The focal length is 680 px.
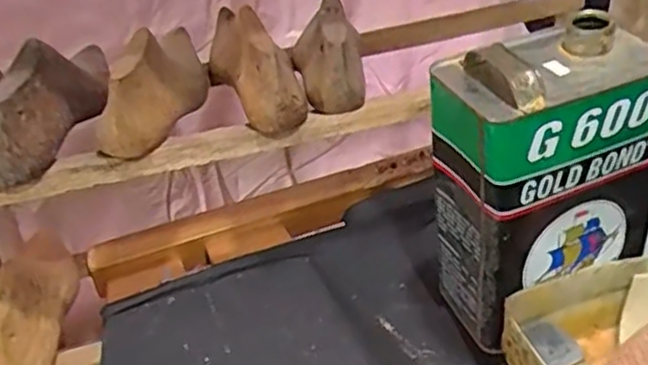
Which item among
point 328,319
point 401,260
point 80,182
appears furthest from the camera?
point 401,260

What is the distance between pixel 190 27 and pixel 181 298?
497mm

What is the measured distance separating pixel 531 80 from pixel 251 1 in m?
0.65

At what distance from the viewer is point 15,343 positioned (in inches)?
24.43

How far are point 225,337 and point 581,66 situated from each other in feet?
1.28

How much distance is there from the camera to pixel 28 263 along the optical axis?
0.73m

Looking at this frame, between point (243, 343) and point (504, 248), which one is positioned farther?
point (243, 343)

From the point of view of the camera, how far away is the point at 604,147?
0.49m

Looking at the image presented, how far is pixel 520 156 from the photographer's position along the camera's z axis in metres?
0.47

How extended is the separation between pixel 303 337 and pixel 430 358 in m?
0.12

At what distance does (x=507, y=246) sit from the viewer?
1.683 feet

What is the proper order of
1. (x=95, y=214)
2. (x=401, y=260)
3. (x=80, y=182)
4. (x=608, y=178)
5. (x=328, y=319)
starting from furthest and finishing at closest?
(x=95, y=214), (x=401, y=260), (x=328, y=319), (x=80, y=182), (x=608, y=178)

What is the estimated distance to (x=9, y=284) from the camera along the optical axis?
661mm

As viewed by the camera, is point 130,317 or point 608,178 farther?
point 130,317

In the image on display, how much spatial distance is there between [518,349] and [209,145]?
0.30 m

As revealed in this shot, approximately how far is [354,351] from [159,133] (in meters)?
0.25

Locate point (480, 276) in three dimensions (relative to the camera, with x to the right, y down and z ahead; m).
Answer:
(0.129, 0.077, 0.551)

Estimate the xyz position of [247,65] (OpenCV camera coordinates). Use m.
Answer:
(-0.063, -0.097, 0.579)

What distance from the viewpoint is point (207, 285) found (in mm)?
690

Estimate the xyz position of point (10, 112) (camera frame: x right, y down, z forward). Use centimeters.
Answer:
(-23.2, -5.2, 52.4)

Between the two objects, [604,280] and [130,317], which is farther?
[130,317]

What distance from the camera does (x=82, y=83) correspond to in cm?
65.8

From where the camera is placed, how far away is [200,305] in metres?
0.67
